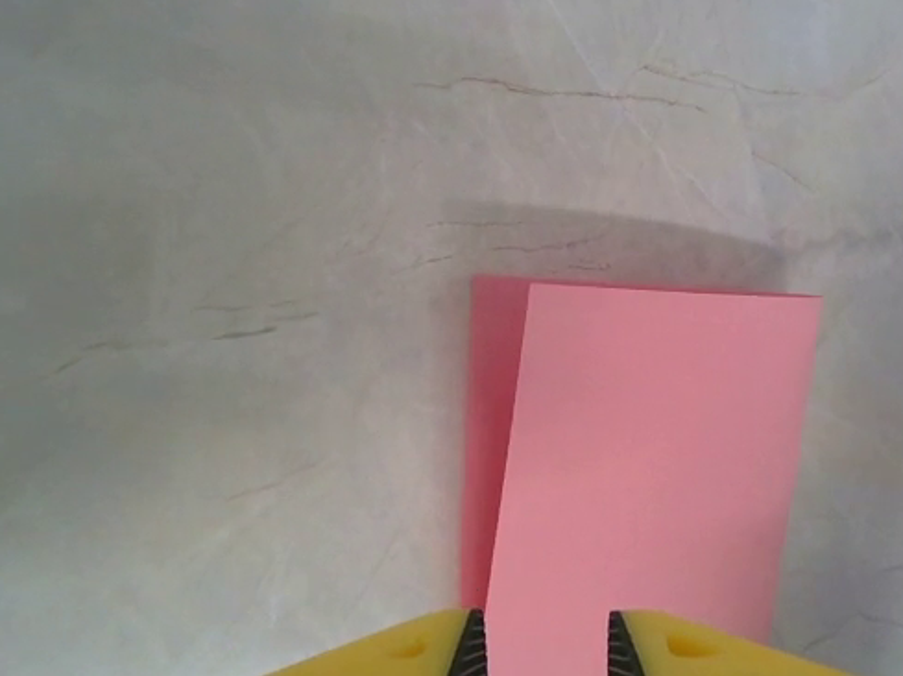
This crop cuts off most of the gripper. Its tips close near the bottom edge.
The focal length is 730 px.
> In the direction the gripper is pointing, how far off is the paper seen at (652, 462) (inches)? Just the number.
2.9
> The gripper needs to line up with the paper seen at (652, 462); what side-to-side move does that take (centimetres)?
2.5 right
